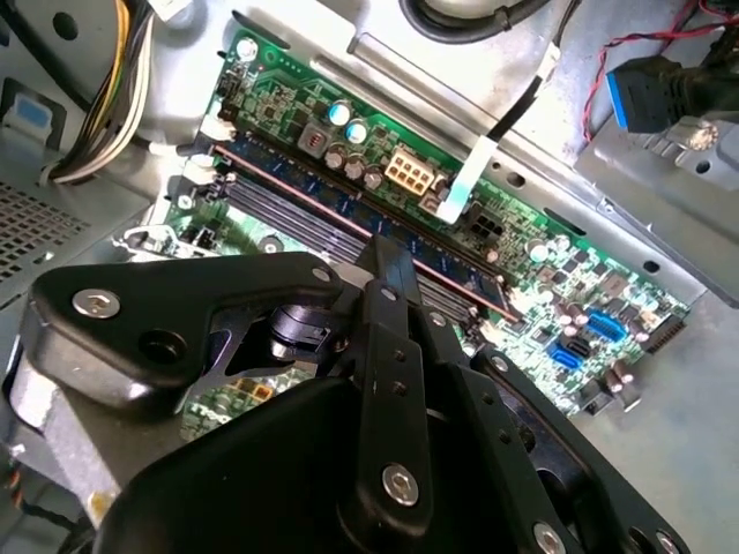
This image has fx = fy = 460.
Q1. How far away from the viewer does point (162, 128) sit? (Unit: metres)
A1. 0.202 m

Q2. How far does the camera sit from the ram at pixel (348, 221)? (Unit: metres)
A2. 0.174 m

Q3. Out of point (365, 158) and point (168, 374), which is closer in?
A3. Point (168, 374)

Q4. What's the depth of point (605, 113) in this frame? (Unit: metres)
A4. 0.194 m

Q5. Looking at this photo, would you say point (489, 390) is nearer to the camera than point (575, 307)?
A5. Yes

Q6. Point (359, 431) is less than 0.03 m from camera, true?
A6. No

